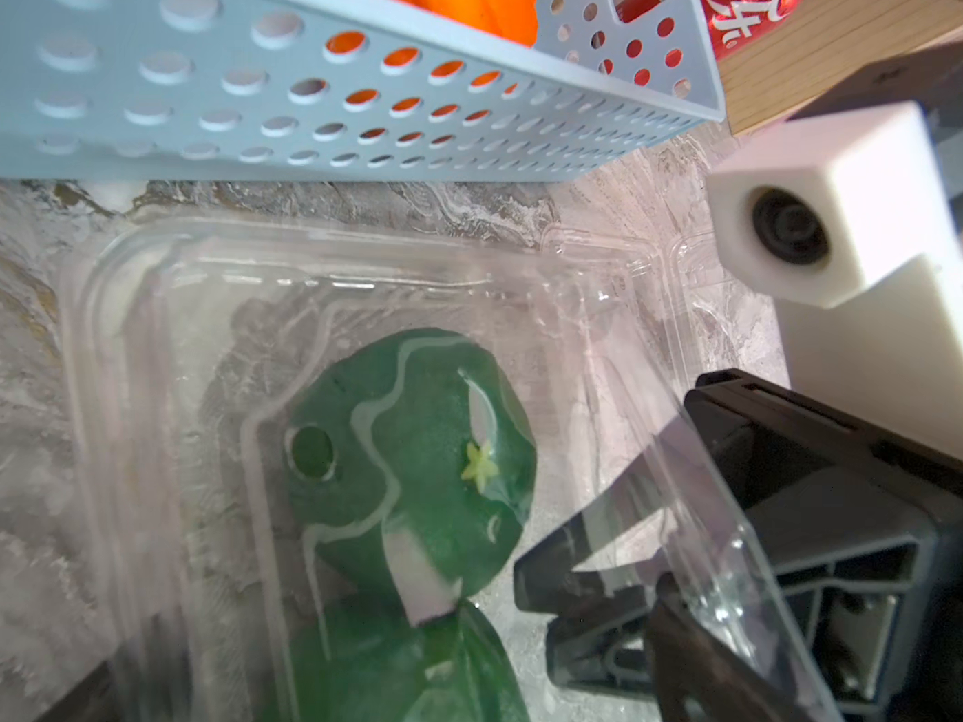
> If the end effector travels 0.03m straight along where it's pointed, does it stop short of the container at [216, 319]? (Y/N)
Y
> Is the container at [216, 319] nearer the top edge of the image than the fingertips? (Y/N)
Y
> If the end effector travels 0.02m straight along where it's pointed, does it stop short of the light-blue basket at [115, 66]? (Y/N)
Y
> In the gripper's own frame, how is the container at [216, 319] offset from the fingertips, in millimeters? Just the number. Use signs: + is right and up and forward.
(-61, 37, 66)
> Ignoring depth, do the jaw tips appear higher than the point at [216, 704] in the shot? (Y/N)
Y
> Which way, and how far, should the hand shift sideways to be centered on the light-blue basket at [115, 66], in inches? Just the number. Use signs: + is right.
-2.1
